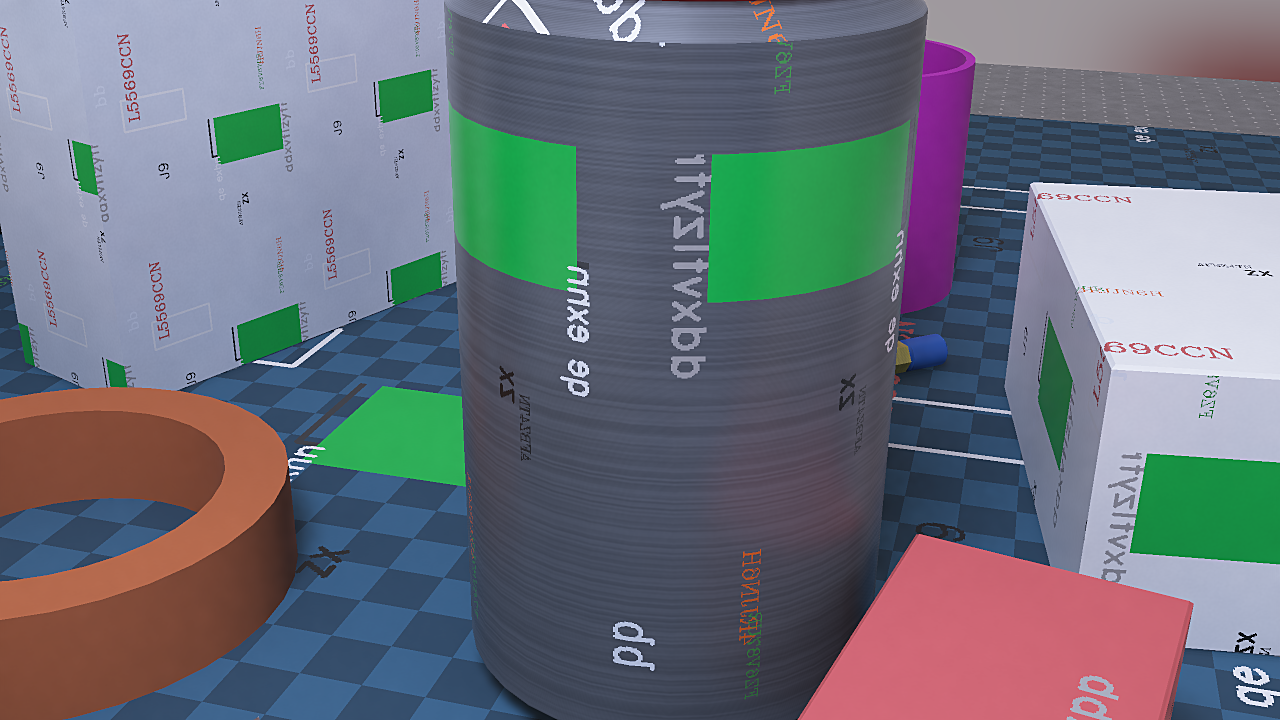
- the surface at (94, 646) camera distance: 26 centimetres.
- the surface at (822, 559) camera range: 24 centimetres.
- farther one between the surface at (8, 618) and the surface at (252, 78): The surface at (252, 78).
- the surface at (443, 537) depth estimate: 33 centimetres.
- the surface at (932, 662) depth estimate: 22 centimetres.
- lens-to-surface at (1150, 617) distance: 24 centimetres.
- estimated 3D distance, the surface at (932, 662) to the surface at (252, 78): 27 centimetres.
